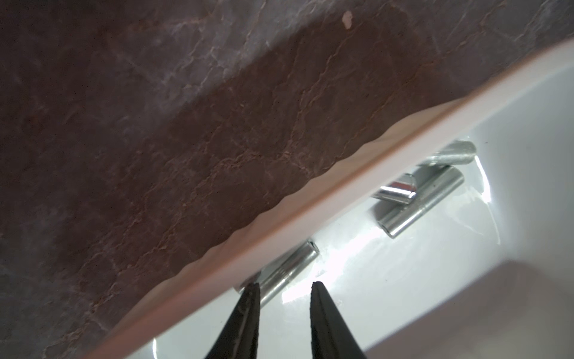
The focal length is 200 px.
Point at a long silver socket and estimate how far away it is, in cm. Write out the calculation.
Pixel: (447, 178)
Edge pixels: (384, 230), (458, 170)
Size in the image = √((458 - 384)² + (230 - 170)²) = 95 px
True size ≈ 4.7 cm
Distance from the camera = focal length · true size / size in the image = 200 · 4.7 / 95 = 9.9 cm
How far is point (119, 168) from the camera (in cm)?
10.6
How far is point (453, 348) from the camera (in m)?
0.126
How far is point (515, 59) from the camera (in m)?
0.108
